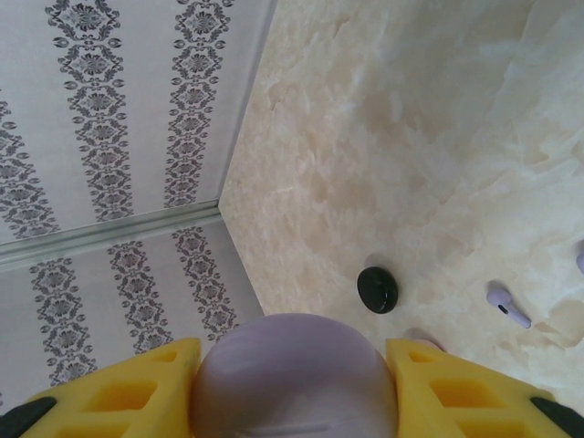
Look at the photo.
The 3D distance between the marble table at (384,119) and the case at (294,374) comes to 29.3 cm.
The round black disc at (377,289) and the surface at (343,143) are 15.6 cm apart.
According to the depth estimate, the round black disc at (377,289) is 36.0 cm from the camera.
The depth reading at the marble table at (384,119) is 32.4 cm.
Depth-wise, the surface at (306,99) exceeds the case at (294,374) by 34.6 cm.
